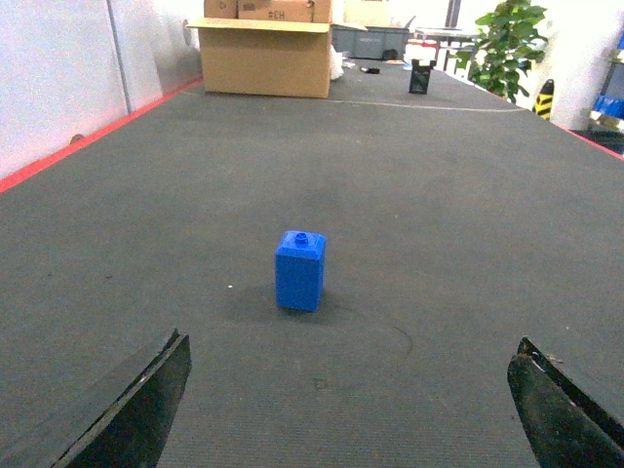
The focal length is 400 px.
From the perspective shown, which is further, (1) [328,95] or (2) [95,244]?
(1) [328,95]

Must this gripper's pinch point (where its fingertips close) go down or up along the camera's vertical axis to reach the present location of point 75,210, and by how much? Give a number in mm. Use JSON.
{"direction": "up", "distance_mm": 75}

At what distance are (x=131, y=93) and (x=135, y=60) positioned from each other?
10.0 cm

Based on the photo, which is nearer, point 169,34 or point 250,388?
point 250,388

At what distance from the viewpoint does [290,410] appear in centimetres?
31.5

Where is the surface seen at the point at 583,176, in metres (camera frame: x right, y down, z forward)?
(0.560, -0.143, 0.835)

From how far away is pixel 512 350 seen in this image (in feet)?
1.251

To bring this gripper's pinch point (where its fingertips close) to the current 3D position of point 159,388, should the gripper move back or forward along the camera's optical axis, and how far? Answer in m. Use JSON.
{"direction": "back", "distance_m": 0.021}

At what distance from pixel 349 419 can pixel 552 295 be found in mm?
301

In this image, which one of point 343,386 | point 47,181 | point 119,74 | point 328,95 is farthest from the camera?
point 328,95

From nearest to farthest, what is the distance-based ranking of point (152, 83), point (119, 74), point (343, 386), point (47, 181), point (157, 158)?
point (343, 386) < point (47, 181) < point (157, 158) < point (119, 74) < point (152, 83)

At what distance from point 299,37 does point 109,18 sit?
0.573 meters

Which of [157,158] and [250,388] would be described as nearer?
[250,388]

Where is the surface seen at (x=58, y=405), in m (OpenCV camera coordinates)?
(-0.193, 0.120, 0.289)

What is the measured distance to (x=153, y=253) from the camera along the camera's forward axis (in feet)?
1.658

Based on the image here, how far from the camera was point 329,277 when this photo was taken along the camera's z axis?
47.2 centimetres

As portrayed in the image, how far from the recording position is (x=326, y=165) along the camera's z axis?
822 millimetres

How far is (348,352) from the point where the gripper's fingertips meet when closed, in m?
0.283

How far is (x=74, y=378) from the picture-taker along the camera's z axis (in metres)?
0.334

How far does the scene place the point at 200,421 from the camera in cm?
30.5

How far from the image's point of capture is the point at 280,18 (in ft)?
4.363

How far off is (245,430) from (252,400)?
0.027 metres

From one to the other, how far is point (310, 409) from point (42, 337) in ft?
0.874

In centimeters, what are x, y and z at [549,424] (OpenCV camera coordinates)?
(4.9, 3.9, 8.4)

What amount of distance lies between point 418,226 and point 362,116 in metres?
0.707

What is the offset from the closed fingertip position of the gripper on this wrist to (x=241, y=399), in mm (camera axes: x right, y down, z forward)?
(-74, 106, 223)

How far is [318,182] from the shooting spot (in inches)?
28.87
